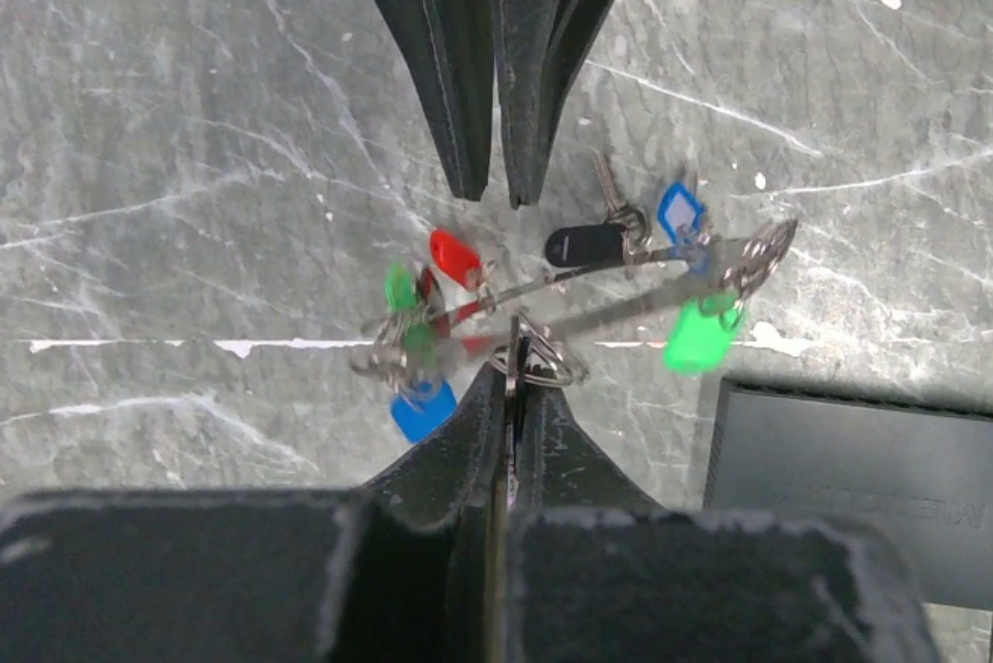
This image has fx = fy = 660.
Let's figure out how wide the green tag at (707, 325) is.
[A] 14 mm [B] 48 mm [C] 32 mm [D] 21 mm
C
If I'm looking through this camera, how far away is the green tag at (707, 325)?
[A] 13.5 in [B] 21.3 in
A
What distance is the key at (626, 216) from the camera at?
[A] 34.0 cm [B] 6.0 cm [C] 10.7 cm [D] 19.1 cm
A
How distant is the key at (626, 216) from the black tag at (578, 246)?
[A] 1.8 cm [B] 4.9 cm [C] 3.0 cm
C
